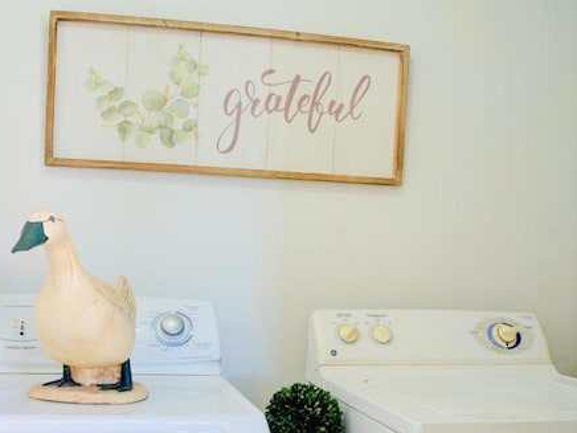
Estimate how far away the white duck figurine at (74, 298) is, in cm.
102.9
